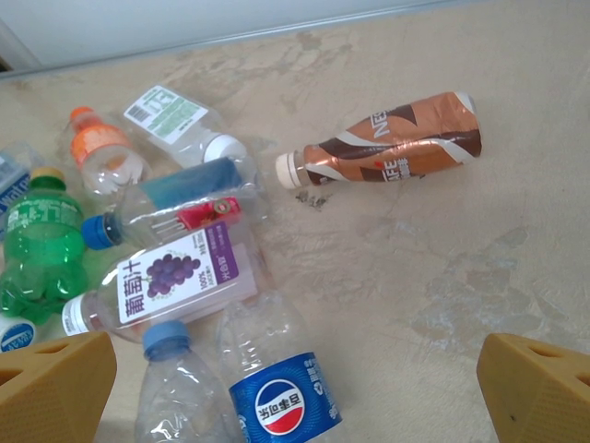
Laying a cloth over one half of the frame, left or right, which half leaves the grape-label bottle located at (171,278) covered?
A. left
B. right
A
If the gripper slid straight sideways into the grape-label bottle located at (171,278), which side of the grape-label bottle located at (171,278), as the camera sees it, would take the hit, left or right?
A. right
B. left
A
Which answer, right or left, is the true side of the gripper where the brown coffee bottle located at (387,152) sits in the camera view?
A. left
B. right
B
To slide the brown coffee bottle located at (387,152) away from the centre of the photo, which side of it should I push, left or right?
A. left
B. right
A
